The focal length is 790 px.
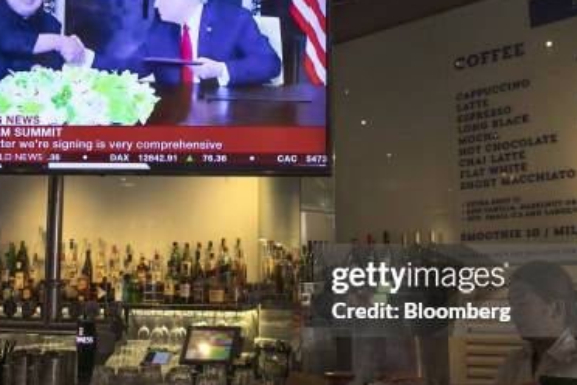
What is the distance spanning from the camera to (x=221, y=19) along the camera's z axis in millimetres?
2554

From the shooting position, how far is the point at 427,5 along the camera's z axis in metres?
4.27

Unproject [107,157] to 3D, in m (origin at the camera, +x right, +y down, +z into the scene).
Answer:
(-0.58, -0.11, 2.49)

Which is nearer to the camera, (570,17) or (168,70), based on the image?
(168,70)

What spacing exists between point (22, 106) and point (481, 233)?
2.31 metres

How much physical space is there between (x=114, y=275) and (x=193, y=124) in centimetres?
240

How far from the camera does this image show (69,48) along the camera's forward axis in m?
2.54

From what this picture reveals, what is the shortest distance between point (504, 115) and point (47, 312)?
2335 millimetres

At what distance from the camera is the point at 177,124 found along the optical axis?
2494mm

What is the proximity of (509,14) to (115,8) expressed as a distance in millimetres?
2113

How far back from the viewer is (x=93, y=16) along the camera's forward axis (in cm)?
256

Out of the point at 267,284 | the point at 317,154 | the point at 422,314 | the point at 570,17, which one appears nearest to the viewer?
the point at 317,154

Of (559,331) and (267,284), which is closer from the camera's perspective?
(559,331)

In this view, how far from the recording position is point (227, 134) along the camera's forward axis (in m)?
2.49

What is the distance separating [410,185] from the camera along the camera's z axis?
419 centimetres

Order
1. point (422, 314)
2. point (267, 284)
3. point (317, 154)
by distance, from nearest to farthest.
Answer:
point (317, 154)
point (422, 314)
point (267, 284)

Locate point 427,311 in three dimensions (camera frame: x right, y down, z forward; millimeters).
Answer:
(508, 436, 2960)

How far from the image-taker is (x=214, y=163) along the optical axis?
2.48 m

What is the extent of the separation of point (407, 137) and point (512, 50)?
70 cm

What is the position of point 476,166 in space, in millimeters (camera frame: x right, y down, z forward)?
(919, -126, 3956)

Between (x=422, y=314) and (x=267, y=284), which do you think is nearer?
(x=422, y=314)

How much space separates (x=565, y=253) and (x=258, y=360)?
1559mm

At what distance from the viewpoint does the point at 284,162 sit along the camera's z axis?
248cm
